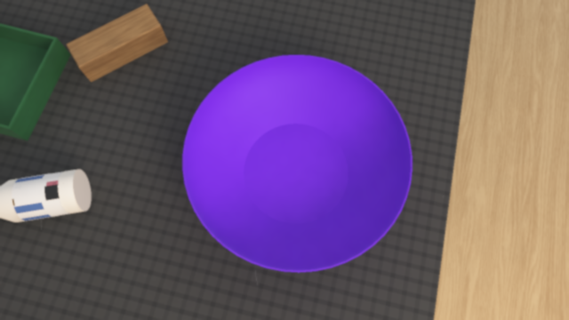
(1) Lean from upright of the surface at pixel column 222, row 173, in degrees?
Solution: ~57 deg
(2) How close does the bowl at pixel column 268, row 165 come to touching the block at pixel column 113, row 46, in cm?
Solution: ~12.3 centimeters
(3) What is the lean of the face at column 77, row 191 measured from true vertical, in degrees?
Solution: ~1 deg
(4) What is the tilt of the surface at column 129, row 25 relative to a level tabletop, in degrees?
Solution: ~0 deg
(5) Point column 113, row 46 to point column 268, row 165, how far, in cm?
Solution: ~22.9 centimeters
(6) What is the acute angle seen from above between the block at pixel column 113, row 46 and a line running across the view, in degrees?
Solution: ~32 deg
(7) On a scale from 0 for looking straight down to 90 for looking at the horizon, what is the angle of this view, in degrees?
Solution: ~19 deg
